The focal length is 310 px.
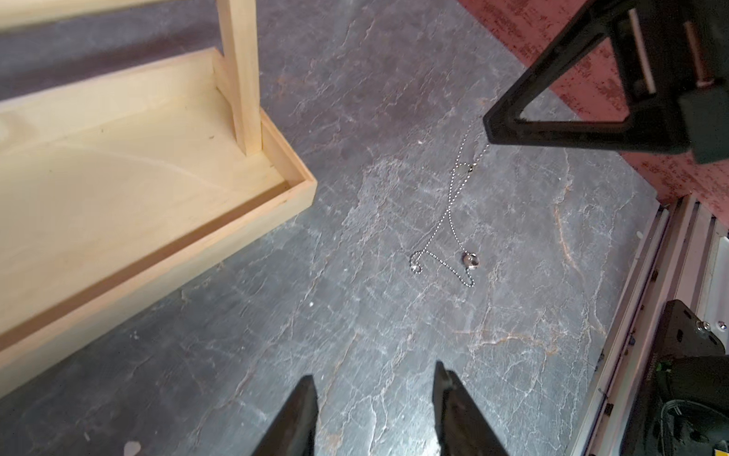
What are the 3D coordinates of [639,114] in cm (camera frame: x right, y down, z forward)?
(10.1, -3.9, 10.8)

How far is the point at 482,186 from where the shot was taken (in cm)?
34.8

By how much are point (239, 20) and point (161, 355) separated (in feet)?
0.661

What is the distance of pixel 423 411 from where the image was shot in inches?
9.55

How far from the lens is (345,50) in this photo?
0.371m

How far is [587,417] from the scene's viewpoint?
278mm

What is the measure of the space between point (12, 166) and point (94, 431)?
0.588 ft

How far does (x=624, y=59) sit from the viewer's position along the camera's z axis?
11.0cm

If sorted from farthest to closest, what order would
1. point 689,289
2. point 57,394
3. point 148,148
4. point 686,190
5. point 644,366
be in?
point 686,190 → point 689,289 → point 644,366 → point 148,148 → point 57,394

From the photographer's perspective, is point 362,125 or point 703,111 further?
point 362,125

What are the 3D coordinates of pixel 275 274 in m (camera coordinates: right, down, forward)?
(-0.069, 0.034, 0.251)

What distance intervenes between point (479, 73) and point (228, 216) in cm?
38.0

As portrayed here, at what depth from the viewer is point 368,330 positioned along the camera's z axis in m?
0.254

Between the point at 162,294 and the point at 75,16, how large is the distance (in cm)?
15.3

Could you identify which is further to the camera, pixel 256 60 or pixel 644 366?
pixel 644 366

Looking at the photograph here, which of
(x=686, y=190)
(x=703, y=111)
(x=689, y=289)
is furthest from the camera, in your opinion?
(x=686, y=190)

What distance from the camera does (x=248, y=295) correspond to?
0.790ft

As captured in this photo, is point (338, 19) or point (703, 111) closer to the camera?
point (703, 111)

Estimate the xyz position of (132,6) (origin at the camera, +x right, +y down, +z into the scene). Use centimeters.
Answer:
(-10.7, -9.6, 14.4)

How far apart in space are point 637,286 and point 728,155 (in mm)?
366

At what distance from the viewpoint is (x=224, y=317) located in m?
0.231

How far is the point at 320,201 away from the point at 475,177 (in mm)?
182

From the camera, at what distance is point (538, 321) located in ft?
0.985
